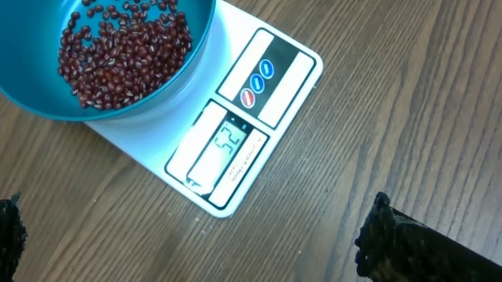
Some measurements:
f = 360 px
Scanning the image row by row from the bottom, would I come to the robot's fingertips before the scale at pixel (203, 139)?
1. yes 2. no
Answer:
1
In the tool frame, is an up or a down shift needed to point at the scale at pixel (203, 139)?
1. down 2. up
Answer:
1
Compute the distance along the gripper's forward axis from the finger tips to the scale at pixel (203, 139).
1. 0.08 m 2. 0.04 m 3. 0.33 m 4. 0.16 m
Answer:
4
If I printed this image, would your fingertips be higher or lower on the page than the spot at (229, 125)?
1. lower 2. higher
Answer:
1
